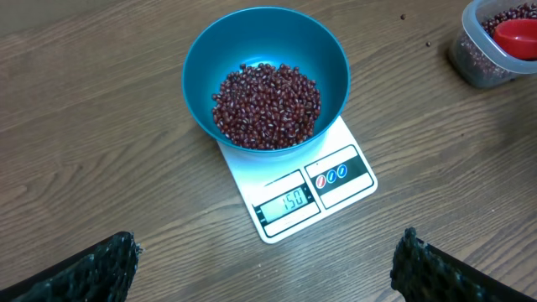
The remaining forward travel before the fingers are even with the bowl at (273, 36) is 28.3 cm.
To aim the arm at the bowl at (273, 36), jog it 0.4 cm right and 5.3 cm up.
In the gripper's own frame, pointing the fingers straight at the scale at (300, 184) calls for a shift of 3.6 cm right and 10.3 cm down.
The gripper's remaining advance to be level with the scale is 20.0 cm.
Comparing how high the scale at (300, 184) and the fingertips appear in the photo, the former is higher.
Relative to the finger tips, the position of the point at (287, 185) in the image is higher.
